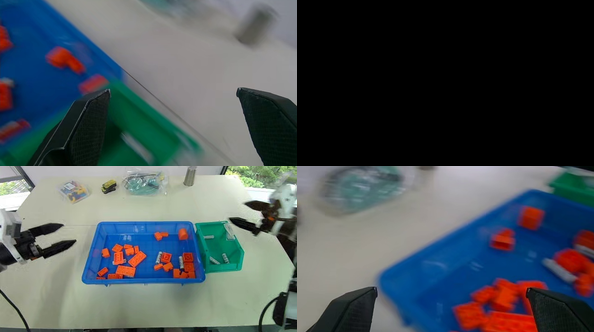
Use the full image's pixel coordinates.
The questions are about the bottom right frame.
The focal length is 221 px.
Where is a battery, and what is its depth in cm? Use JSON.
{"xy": [559, 270], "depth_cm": 31.4}
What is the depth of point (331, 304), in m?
0.075
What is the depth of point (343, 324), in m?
0.067
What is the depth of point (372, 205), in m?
0.484
